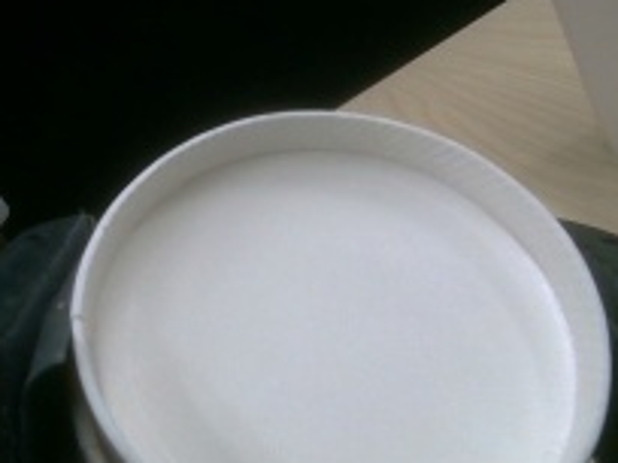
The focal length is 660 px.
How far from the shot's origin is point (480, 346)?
0.260 feet

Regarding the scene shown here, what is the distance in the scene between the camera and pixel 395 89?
19.21 inches

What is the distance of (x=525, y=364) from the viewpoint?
0.256 ft

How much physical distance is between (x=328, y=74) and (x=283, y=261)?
56.6 cm

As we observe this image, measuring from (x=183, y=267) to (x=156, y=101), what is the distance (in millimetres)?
533

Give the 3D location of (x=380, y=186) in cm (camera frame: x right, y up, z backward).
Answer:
(0.9, 0.6, -9.1)

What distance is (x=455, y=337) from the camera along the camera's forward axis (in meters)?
0.080

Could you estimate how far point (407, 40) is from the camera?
63.9cm

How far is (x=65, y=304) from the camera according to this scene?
76mm

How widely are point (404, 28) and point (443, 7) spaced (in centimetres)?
4.4

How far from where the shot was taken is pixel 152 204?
8.4 cm

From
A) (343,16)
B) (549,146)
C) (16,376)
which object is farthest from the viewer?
(343,16)

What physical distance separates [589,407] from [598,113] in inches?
11.47

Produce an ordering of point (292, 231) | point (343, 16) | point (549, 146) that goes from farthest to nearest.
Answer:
point (343, 16) → point (549, 146) → point (292, 231)

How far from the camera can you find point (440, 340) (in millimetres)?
79

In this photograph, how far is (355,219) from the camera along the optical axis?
0.287 feet

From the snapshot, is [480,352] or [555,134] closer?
[480,352]

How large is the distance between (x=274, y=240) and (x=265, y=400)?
0.021 metres

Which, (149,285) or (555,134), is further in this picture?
(555,134)

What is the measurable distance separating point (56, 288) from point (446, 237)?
50 mm

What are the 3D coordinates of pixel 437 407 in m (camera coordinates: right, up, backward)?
(0.014, -0.019, -0.075)

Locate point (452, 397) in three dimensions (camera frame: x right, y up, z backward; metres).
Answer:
(0.016, -0.018, -0.075)

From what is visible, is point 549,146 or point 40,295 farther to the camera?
point 549,146
